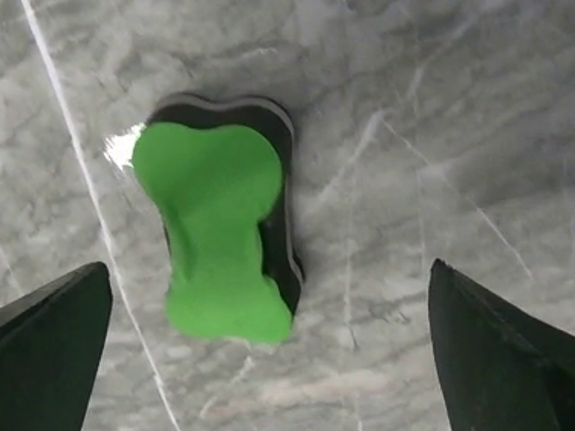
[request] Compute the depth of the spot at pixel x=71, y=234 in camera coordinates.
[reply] 0.189 metres.
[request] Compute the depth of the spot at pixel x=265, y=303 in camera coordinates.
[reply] 0.167 metres.
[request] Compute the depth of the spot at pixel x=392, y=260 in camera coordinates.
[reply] 0.177 metres.
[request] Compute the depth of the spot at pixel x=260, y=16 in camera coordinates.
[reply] 0.138 metres.
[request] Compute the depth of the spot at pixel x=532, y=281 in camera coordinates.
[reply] 0.174 metres.
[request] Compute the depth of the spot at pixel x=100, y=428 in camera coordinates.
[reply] 0.258 metres.
